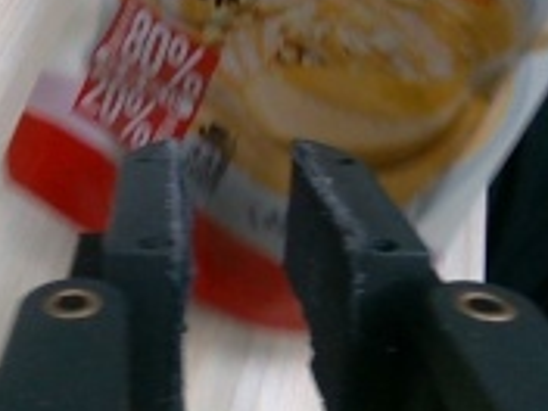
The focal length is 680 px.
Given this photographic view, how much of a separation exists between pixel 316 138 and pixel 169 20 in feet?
0.138

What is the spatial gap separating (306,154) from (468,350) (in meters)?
0.050

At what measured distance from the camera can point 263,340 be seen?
16.2 centimetres

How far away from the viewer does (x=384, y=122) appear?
0.136 meters

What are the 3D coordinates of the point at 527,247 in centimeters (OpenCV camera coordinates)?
(10.0, 1.6, 29.0)

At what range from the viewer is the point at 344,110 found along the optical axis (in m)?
0.133

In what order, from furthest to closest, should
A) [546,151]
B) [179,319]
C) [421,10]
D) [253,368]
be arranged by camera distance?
[546,151] > [253,368] > [421,10] > [179,319]

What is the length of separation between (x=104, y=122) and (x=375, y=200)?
7.8 centimetres

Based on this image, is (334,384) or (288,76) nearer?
(334,384)

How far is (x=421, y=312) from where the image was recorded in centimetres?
7.7

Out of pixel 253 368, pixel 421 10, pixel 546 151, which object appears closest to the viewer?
pixel 421 10

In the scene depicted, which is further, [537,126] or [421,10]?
[537,126]

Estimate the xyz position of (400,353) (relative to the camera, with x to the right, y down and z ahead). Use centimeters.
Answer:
(1.4, 1.7, 8.3)

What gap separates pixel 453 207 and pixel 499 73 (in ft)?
0.089

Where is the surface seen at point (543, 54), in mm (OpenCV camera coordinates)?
(50, -29, 133)

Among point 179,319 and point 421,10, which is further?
point 421,10

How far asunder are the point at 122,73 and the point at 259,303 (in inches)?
2.33

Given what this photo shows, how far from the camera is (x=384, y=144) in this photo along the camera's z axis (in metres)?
0.134

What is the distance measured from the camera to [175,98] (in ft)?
0.472

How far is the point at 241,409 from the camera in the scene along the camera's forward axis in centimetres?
15.4

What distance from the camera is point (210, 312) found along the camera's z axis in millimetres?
162

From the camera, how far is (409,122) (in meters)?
0.138

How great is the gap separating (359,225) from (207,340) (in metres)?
0.083
